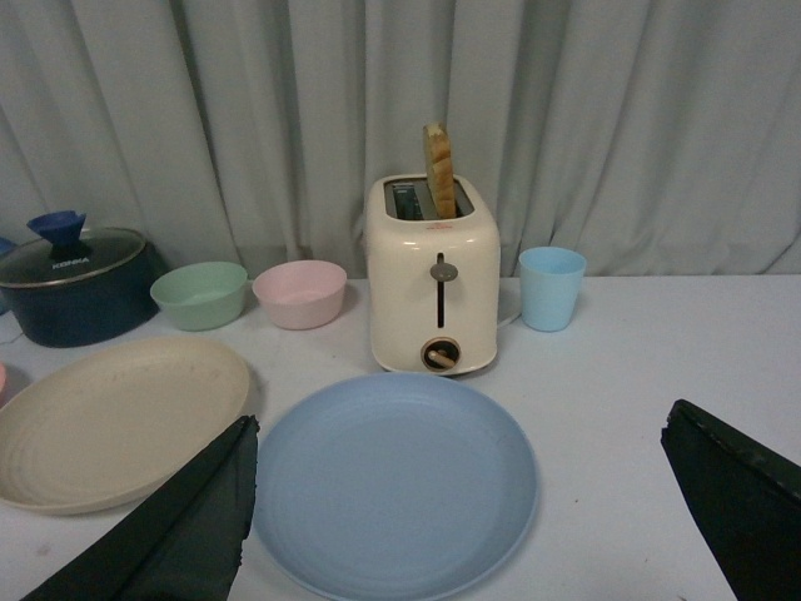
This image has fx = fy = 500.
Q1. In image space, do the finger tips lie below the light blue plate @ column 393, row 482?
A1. No.

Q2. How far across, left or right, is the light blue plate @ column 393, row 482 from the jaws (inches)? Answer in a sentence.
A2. The sideways correction needed to align the end effector with the light blue plate @ column 393, row 482 is 0.6 in left.

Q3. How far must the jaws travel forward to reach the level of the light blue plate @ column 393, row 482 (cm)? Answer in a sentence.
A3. Along the tool axis, the light blue plate @ column 393, row 482 sits beyond the tool tip by 20.3 cm.

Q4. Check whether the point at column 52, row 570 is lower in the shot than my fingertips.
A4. Yes.

